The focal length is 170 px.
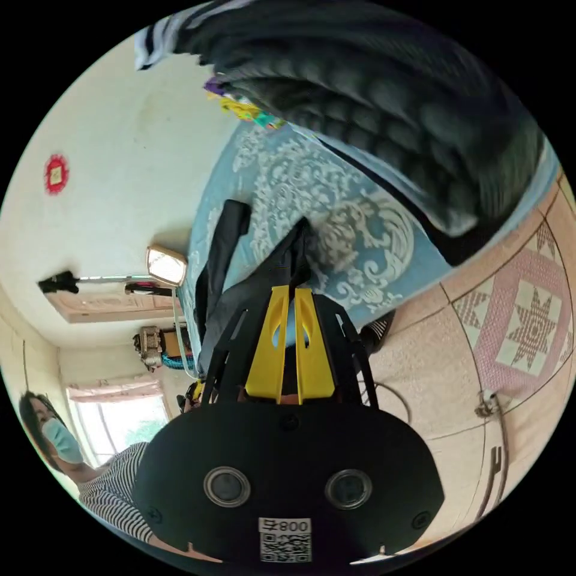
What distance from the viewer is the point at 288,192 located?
35.4cm

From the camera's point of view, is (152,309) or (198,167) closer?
(198,167)

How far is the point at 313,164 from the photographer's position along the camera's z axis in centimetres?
29.5

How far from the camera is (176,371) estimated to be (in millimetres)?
2832

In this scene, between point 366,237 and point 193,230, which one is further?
point 193,230

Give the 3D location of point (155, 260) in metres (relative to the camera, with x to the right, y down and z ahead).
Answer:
(-1.179, -0.285, 1.169)

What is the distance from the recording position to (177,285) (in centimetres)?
143.6

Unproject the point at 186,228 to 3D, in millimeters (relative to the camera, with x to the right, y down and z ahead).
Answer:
(-838, -518, 1144)

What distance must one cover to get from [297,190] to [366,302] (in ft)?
0.903

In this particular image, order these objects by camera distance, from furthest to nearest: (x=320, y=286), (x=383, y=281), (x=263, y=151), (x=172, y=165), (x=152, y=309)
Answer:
(x=152, y=309) → (x=172, y=165) → (x=263, y=151) → (x=320, y=286) → (x=383, y=281)

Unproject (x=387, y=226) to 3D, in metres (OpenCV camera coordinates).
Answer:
(0.136, -0.094, 0.203)

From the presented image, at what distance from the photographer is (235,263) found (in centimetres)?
55.9

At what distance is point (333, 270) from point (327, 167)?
0.682 ft

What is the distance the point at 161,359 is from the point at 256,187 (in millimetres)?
3140

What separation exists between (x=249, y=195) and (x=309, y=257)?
35.1 cm

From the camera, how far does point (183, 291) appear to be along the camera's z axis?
56.25 inches

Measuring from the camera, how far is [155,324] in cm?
226.0

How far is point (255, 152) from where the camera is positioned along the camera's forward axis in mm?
471

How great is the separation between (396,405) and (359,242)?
0.920 metres

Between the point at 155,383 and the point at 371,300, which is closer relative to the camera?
the point at 371,300

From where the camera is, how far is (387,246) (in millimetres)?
206

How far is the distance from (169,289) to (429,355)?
2.205 m

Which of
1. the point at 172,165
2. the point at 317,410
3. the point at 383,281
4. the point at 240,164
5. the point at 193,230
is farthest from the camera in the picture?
the point at 193,230
